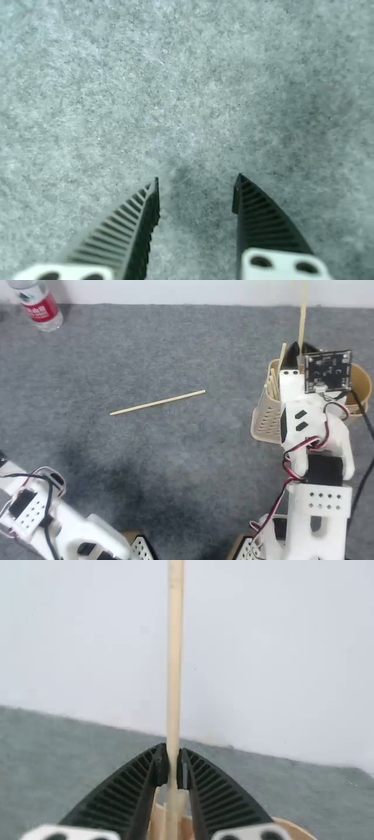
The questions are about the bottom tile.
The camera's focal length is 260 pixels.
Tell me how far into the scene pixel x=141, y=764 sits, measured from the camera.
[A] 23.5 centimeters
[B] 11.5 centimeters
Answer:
B
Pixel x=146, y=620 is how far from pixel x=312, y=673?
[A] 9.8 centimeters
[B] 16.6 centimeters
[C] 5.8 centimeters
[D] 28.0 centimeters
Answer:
D
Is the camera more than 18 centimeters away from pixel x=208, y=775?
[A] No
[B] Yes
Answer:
A
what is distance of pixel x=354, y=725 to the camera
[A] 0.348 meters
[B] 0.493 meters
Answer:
B
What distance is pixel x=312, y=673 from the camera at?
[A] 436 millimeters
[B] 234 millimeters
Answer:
A
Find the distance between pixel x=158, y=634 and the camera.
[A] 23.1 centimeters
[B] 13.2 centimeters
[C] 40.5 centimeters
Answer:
C
